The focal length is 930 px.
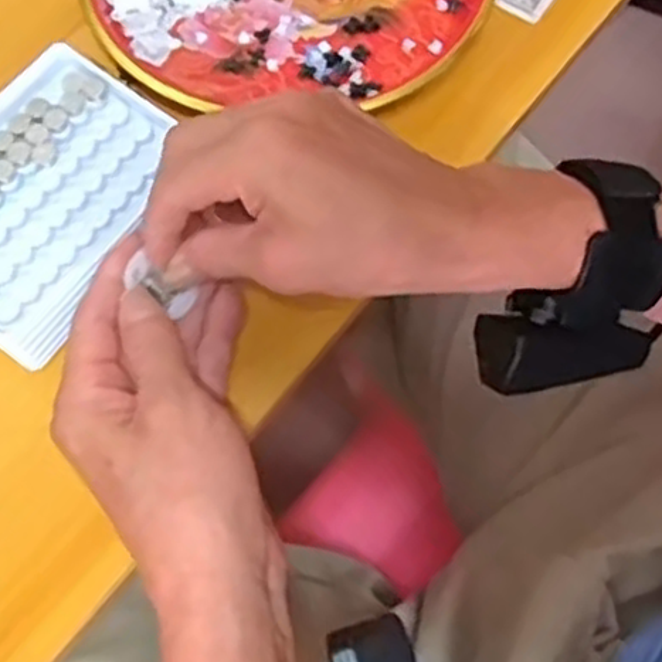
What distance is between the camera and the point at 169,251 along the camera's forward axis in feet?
1.24

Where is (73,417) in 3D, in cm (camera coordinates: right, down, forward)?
(-9.7, 3.1, 34.8)

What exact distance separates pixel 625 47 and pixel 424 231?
840 mm

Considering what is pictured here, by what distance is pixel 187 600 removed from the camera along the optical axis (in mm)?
322

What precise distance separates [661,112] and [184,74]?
0.80 metres

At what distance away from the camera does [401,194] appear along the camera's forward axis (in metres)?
0.34

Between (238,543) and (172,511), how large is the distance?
2.7cm

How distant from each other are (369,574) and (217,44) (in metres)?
0.30

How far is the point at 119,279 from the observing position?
37.8 centimetres

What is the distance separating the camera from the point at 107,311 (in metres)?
0.37

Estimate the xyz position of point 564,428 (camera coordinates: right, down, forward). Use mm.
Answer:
(119, 48, 501)

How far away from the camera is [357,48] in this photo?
0.48 meters

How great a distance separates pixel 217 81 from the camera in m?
0.47

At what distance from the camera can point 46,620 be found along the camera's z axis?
15.80 inches

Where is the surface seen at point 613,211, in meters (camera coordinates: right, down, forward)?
(0.105, -0.046, 0.355)

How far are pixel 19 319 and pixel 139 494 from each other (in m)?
0.11

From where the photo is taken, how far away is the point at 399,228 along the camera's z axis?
0.35 meters
